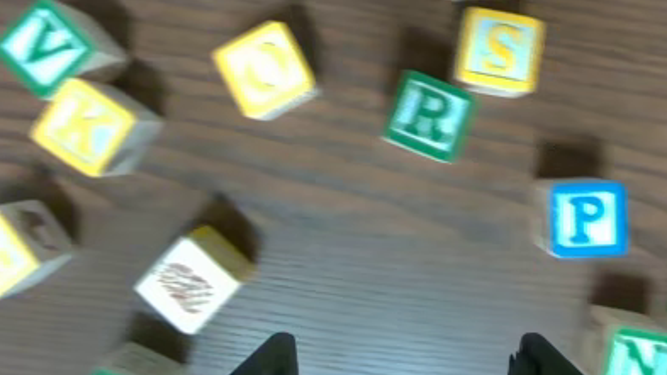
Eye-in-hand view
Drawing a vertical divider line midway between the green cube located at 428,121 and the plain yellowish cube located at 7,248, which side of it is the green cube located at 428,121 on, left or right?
right
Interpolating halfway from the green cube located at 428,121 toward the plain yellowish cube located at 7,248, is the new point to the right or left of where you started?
left
